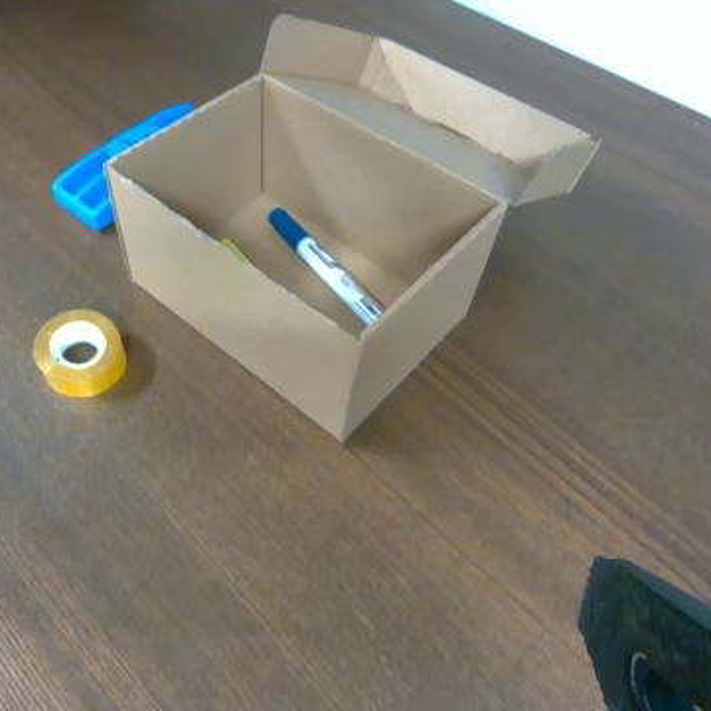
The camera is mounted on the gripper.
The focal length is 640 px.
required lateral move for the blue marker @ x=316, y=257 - right
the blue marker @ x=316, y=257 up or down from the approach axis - down
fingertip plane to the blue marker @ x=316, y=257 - 37 cm
